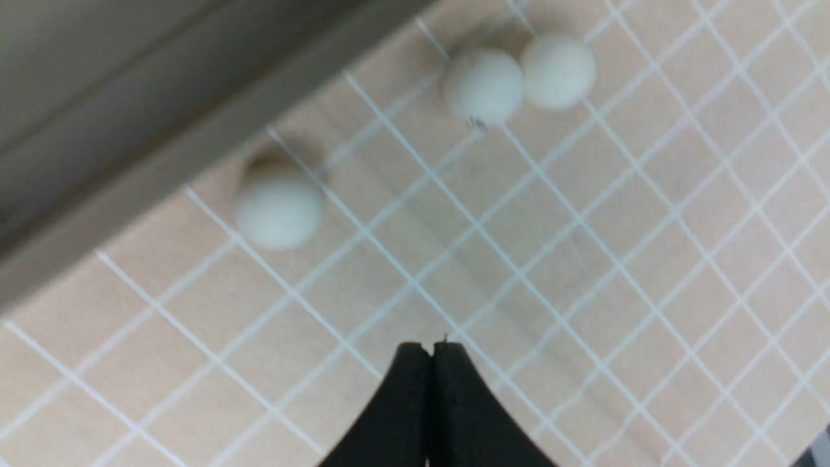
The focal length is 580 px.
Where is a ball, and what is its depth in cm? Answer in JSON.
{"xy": [557, 57], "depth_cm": 27.8}
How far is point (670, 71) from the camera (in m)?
0.338
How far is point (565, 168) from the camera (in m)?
0.321
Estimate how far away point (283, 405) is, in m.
0.286
